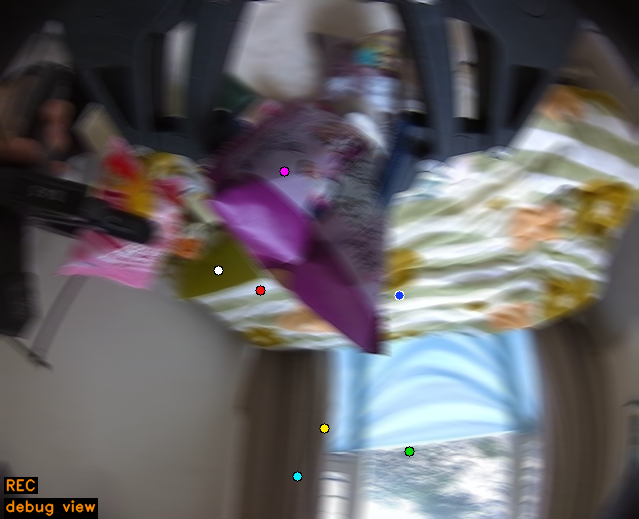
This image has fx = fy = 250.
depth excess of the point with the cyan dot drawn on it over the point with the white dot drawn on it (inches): 16.8
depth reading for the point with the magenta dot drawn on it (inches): 2.9
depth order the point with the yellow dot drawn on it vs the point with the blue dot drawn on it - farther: point with the yellow dot drawn on it
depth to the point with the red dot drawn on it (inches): 38.9
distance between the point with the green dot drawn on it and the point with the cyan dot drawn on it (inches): 23.8
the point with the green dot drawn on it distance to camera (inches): 39.8
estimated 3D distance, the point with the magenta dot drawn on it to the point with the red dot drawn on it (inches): 37.5
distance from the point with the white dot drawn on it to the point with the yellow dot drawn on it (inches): 39.8
